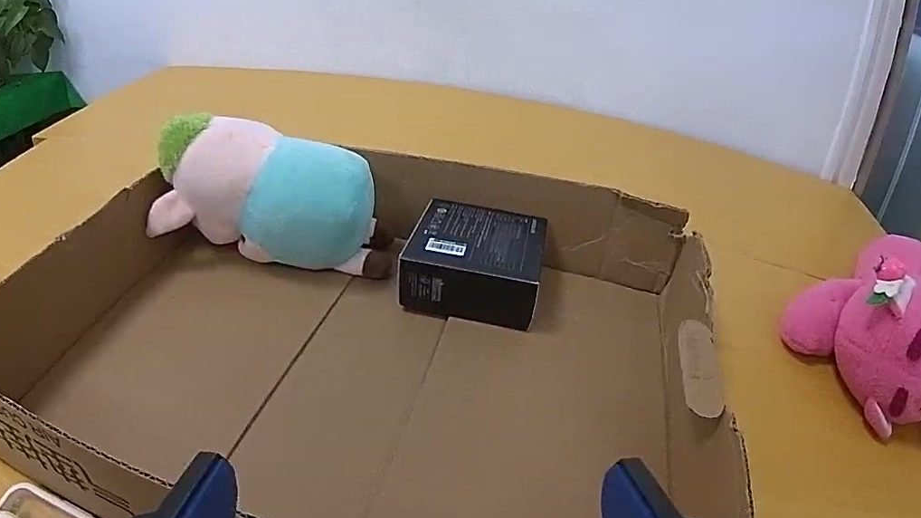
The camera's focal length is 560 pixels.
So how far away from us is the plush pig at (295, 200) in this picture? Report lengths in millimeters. 398
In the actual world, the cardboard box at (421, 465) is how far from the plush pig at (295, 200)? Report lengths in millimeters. 213
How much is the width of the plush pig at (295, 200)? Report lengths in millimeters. 100
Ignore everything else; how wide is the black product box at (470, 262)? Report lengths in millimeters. 100
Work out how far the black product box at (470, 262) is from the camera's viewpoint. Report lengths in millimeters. 389
